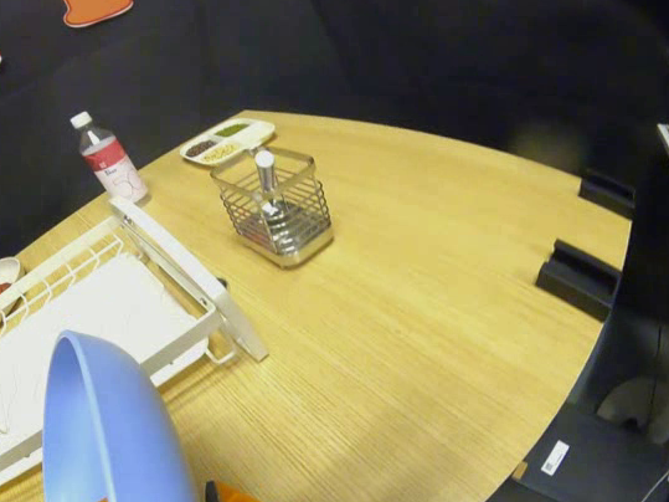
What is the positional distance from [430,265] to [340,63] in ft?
2.79

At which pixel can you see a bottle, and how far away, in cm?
[108, 158], 50.3 cm

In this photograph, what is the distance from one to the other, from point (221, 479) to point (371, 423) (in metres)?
0.11

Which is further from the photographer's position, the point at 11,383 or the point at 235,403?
the point at 11,383

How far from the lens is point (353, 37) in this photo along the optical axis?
0.93 metres

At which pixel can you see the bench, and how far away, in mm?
(396, 354), 285 mm

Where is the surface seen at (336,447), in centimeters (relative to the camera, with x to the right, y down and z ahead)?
(1.0, 13.7, 22.9)

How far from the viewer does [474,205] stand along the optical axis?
0.43 metres

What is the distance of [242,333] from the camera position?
26.6 cm

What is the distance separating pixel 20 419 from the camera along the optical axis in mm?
259

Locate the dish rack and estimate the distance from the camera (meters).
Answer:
[36,354], 0.334 meters

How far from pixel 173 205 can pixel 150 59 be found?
42.9 centimetres

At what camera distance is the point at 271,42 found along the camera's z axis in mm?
862

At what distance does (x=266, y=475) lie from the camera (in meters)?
0.22

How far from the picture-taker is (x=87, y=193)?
70.1cm

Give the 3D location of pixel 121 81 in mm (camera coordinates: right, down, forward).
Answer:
(-378, -416, 679)

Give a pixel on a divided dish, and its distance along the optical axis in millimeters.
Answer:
(227, 141), 688 millimeters

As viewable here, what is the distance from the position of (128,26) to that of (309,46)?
439mm

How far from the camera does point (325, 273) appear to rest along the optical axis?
372mm

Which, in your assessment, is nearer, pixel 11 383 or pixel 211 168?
pixel 11 383

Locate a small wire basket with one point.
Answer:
[274,205]

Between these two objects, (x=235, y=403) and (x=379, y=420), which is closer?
(x=379, y=420)
